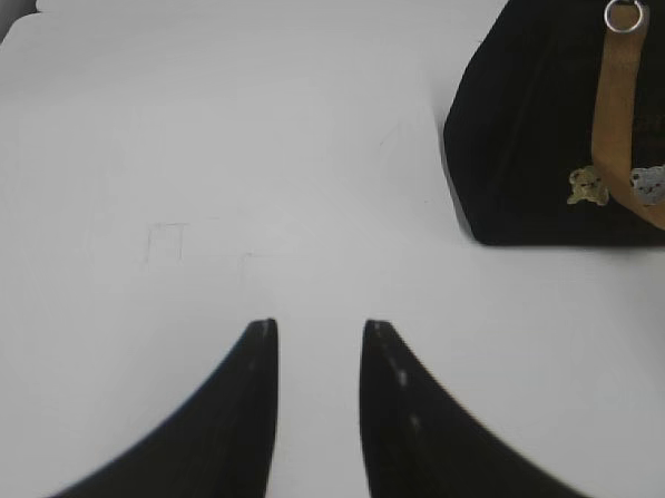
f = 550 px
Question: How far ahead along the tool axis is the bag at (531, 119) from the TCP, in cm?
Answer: 29.6 cm.

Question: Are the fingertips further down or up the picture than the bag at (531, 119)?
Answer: Down.

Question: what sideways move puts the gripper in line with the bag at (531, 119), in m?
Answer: Right 0.156 m.

